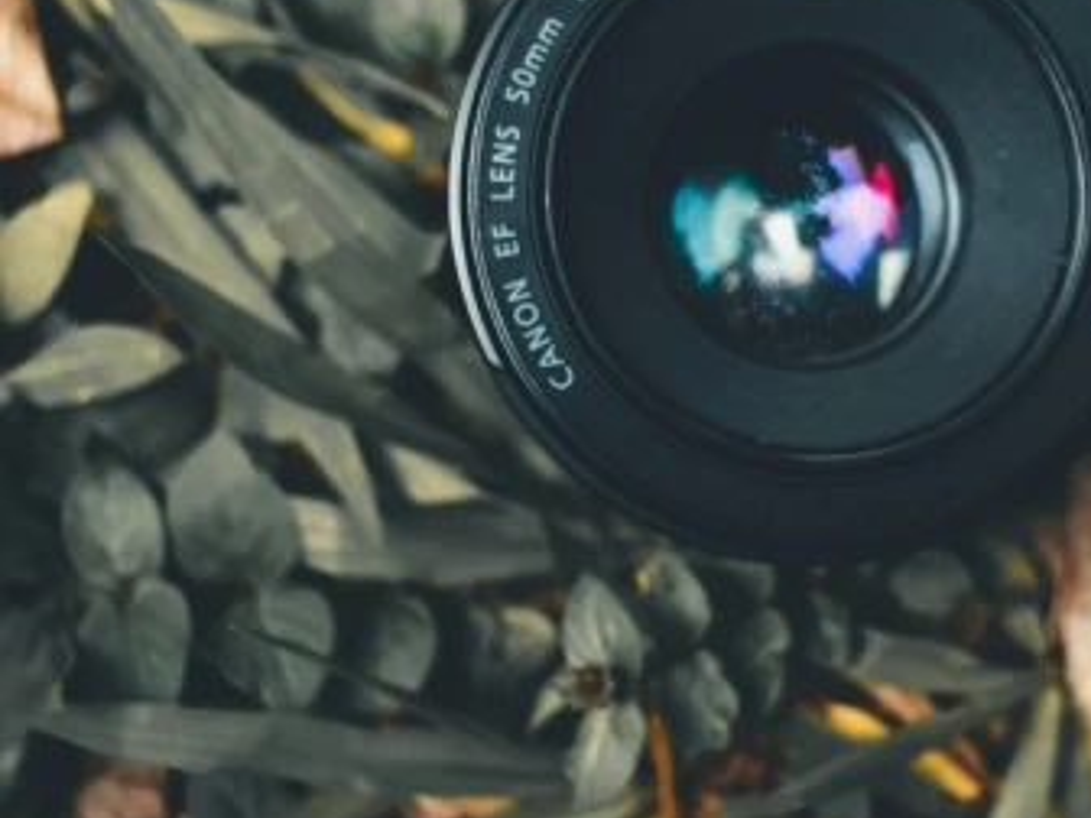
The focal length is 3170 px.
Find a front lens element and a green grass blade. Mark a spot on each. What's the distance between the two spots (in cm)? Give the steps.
Front lens element: at (790, 215), depth ≈ 31.9 cm
Green grass blade: at (303, 748), depth ≈ 31.8 cm
Difference in the image plane ≈ 7.2 cm
Depth difference = 31.9 - 31.8 = 0.1 cm
Straight-line distance = sqrt(difference in the image plane^2 + depth difference^2) = sqrt(7.2^2 + 0.1^2) = 7.2 cm
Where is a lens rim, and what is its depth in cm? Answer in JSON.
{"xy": [686, 456], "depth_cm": 30.1}
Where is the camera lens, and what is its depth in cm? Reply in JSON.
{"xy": [803, 199], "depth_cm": 31.9}
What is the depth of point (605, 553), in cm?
32.3
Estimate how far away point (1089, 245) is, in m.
0.304
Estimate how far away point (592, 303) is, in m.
0.304
